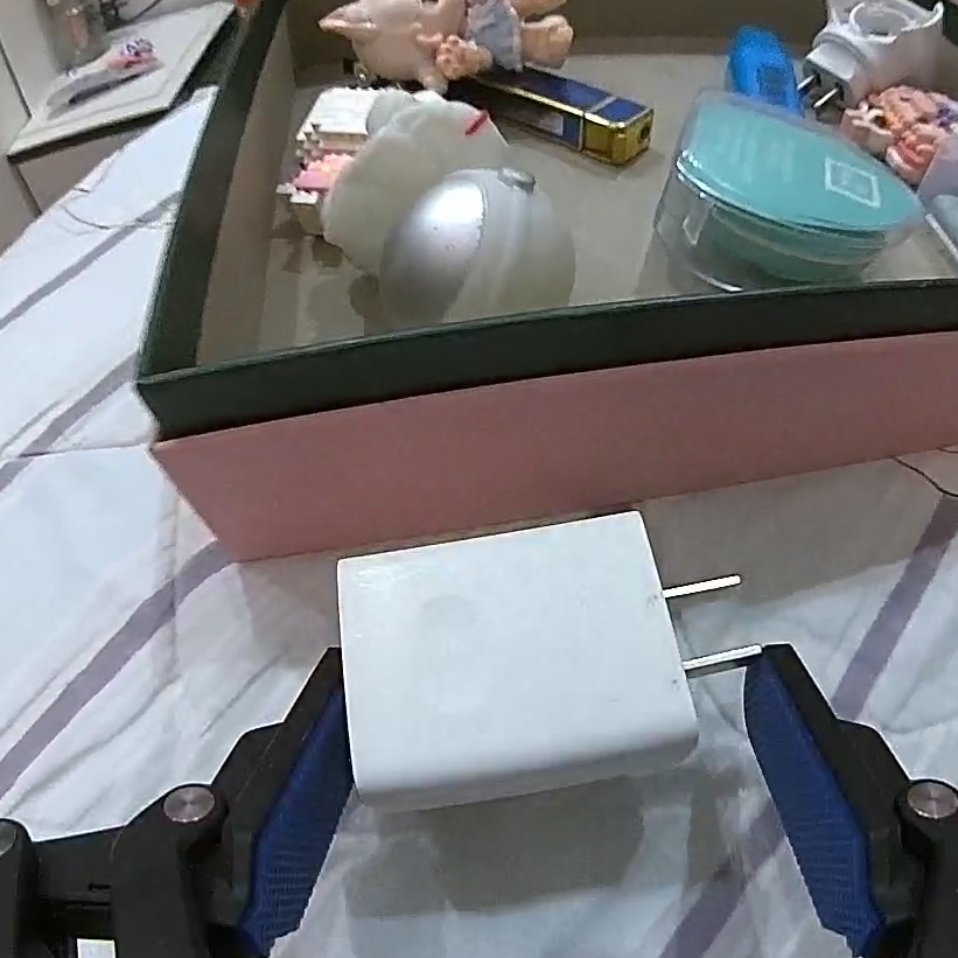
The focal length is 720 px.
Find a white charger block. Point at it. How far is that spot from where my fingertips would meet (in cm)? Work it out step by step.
Where the fingertips would meet: pixel (551, 660), depth: about 13.1 cm
White charger block: pixel (514, 661), depth: about 10.0 cm
Forward = object depth - fingertip depth = 10.0 - 13.1 = -3.1 cm
Right of the fingertips: about -0.5 cm
Down from the fingertips: about -0.8 cm
Straight-line distance = sqrt(forward^2 + right^2 + down^2) = sqrt((-3.1)^2 + (-0.5)^2 + (-0.8)^2) = 3.2 cm
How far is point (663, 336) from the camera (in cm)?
11.6
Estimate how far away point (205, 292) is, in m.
0.14
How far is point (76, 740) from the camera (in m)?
0.12
